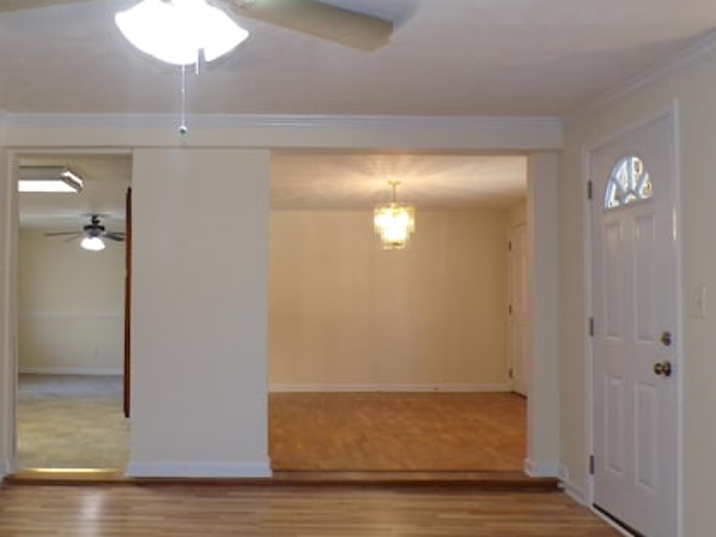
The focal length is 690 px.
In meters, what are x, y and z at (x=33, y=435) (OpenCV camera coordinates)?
(-2.82, 1.45, 5.80)

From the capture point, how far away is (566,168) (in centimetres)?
451

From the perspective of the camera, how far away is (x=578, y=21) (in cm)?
285

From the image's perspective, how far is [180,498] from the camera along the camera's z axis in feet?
13.3

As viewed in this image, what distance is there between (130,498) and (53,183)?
3463mm

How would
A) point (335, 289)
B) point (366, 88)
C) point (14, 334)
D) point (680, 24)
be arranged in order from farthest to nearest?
point (335, 289) > point (14, 334) > point (366, 88) > point (680, 24)

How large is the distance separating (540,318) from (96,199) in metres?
5.28

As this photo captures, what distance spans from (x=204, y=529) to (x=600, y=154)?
9.82 feet

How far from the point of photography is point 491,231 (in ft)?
28.9

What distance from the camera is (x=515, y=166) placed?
6145mm

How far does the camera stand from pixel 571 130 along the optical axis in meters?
4.42

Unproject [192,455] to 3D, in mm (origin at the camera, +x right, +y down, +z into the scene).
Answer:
(-1059, 1193, 4344)

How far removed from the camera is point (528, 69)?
11.3 ft

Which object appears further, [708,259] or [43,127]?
[43,127]

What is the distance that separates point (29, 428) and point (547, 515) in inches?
179

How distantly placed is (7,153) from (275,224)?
4.47m

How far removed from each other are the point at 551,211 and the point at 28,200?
588 cm

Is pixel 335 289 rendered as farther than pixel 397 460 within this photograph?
Yes

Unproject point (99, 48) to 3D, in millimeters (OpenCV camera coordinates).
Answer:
(-1146, -976, 2986)

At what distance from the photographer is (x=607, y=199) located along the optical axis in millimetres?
3988

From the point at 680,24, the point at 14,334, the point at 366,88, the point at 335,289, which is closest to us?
the point at 680,24

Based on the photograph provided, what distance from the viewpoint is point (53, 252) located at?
1073 cm
